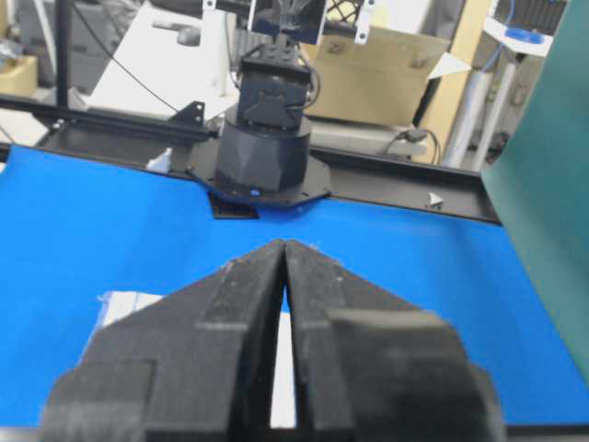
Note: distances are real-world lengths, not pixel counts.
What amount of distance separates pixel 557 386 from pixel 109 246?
440 millimetres

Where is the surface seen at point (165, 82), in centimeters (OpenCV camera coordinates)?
(-25.0, -29.3, 119.2)

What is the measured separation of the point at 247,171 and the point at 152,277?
0.566 feet

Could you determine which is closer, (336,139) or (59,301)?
(59,301)

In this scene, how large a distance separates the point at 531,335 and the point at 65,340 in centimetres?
43.2

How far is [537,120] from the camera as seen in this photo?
0.600m

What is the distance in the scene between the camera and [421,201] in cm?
84.8

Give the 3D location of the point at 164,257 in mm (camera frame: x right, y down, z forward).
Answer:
(-124, 27, 588)

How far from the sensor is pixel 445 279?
0.650 meters

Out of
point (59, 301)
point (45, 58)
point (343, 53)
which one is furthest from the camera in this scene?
point (45, 58)

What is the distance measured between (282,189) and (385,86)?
45.5cm

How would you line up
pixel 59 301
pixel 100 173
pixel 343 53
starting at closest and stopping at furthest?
pixel 59 301
pixel 100 173
pixel 343 53

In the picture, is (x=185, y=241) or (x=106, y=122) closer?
(x=185, y=241)

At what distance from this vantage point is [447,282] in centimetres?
64.5

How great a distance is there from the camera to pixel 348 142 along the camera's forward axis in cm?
106.5

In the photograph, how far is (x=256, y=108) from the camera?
2.031 feet

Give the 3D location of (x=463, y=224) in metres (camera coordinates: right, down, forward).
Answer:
(0.221, -0.007, 0.764)

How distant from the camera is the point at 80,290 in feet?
1.741

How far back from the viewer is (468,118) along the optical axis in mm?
1918

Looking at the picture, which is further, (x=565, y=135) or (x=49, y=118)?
(x=49, y=118)

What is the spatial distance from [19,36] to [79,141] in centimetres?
238.0

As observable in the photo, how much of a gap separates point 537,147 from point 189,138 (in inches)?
20.48

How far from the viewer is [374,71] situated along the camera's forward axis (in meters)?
1.039
